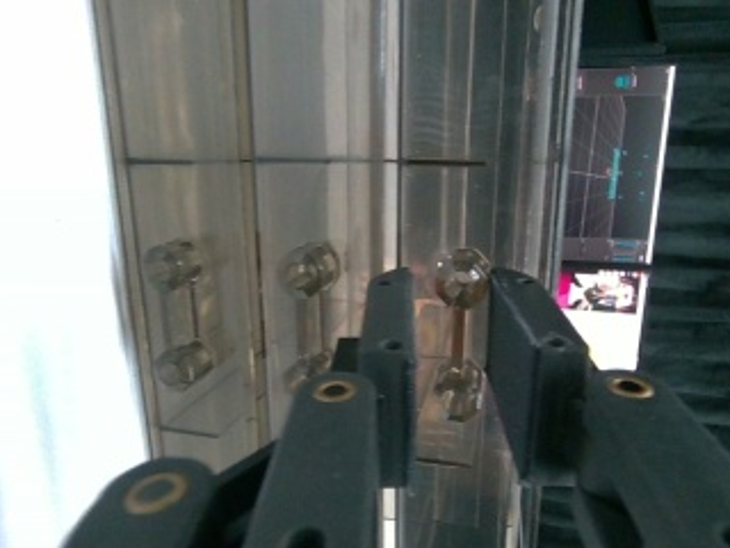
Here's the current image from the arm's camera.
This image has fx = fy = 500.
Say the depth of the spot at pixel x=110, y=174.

12.4 cm

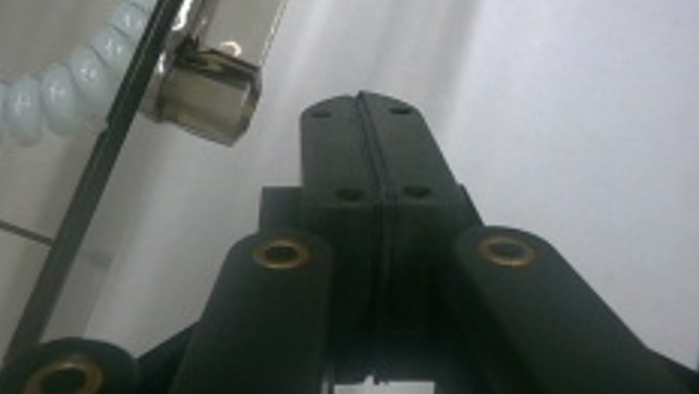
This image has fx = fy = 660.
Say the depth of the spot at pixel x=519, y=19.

16.9 cm

